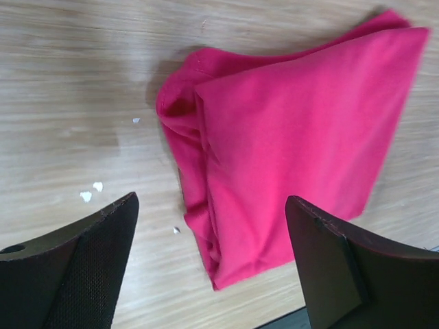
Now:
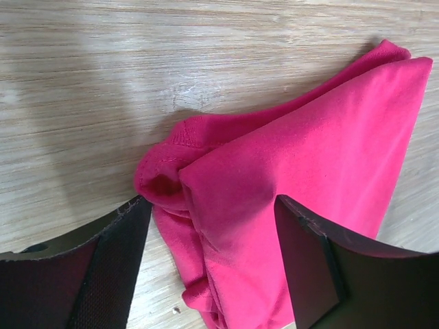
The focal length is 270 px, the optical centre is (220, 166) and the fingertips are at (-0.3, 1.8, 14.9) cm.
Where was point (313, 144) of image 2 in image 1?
[311, 85]
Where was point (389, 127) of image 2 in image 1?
[385, 92]
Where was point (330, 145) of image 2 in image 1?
[327, 91]
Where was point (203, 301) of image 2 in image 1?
[201, 225]
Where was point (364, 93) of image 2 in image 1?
[364, 52]
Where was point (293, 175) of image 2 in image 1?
[290, 109]
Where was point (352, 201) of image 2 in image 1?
[343, 157]
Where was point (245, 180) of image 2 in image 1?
[248, 103]
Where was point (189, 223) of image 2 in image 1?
[197, 146]
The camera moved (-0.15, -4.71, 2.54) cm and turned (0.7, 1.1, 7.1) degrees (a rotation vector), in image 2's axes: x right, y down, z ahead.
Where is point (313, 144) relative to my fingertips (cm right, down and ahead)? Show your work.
In image 1: (311, 85)
Lens distortion: small
Corrected for the turn = (311, 85) rotated by (-0.7, -1.1, -7.1) degrees = (295, 79)
Parallax in y = 79 - 144 = -65 px
Pixels from centre = 79 - 166 = -87 px
Depth = (focal length * move down - pixels from centre * move ahead) / parallax = (270 * (-4.71) - (-87) * 2.54) / (-65) = (-1271.7 - (-220.98)) / (-65) = -1050.72 / (-65) = 16.2 cm
Right of the camera = (x - centre x) * depth / focal length = (313 - 220) * 16.2 / 270 = 5.6 cm
Down from the camera = (y - centre y) * depth / focal length = (144 - 166) * 16.2 / 270 = -1.3 cm
From the fingertips = (right, down, depth) - fingertips = (5.6, -1.3, 16.2) - (-0.3, 1.8, 14.9) = (5.9, -3.1, 1.3) cm
Between the fingers? no
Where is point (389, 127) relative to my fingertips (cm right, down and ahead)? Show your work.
In image 1: (385, 92)
Lens distortion: small
Corrected for the turn = (385, 92) rotated by (-0.7, -1.1, -7.1) degrees = (367, 77)
Parallax in y = 77 - 127 = -50 px
Pixels from centre = 77 - 166 = -89 px
Depth = (focal length * move down - pixels from centre * move ahead) / parallax = (270 * (-4.71) - (-89) * 2.54) / (-50) = (-1271.7 - (-226.06)) / (-50) = -1045.64 / (-50) = 20.9 cm
Right of the camera: about 13.3 cm
Down from the camera: about -3.0 cm
From the fingertips = (right, down, depth) - fingertips = (13.3, -3.0, 20.9) - (-0.3, 1.8, 14.9) = (13.6, -4.8, 6.0) cm
Between the fingers? no
